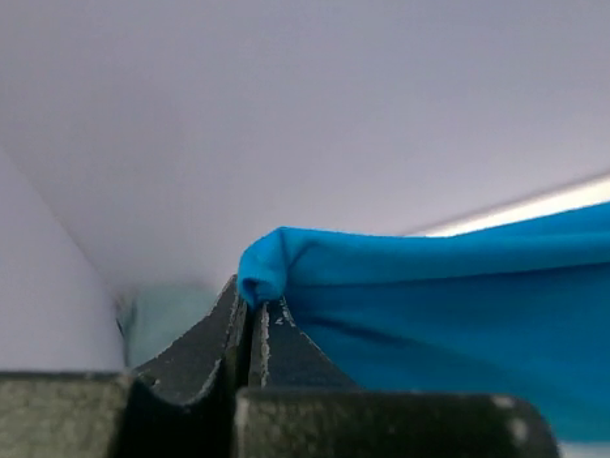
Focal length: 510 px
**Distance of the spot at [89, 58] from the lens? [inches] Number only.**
17

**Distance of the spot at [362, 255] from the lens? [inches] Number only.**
6

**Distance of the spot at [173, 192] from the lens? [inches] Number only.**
23

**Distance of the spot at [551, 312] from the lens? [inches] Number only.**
6

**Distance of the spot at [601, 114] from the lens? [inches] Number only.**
28

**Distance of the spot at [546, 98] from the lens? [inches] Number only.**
25

